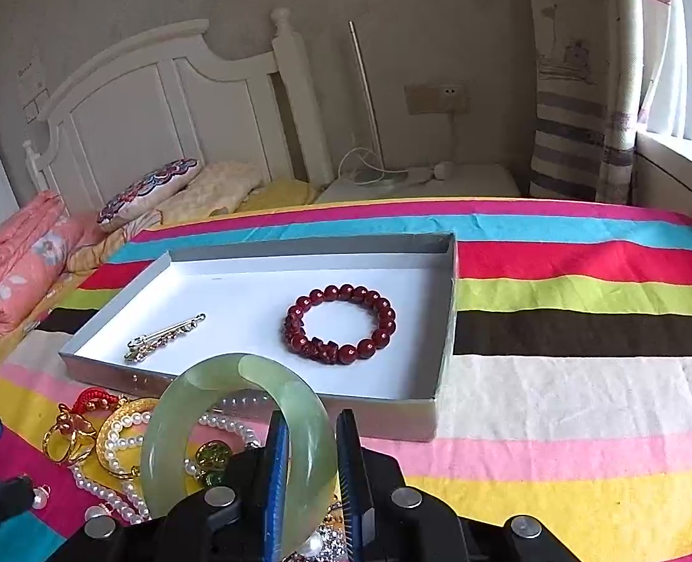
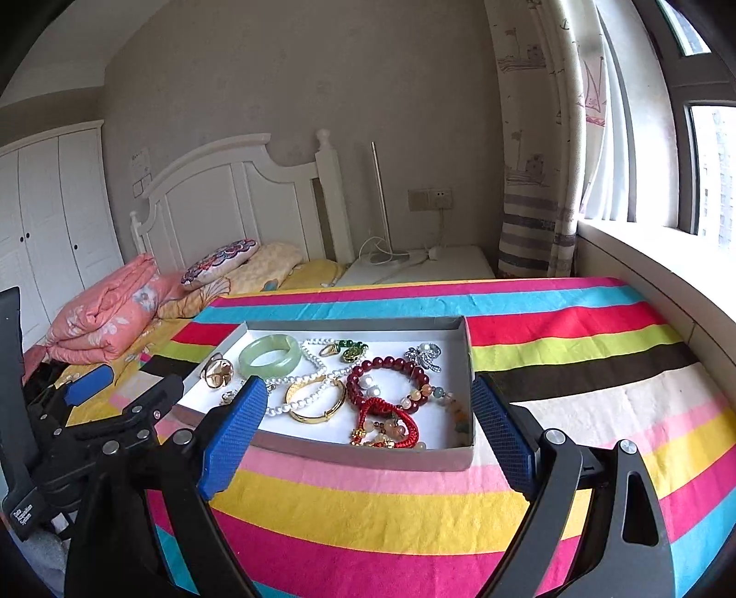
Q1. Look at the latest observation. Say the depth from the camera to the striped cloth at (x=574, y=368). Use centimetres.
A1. 22.7

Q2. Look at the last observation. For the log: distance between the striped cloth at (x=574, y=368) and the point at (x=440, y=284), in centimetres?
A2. 26.1

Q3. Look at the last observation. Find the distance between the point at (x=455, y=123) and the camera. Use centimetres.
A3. 88.8

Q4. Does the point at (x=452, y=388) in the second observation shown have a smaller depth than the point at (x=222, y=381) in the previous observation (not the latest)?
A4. No

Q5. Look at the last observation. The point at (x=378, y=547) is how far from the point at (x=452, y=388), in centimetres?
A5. 15.3

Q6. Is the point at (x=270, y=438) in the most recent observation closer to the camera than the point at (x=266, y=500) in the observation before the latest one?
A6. No

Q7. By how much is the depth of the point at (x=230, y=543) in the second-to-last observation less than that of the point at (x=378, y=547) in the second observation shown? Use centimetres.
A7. 6.6

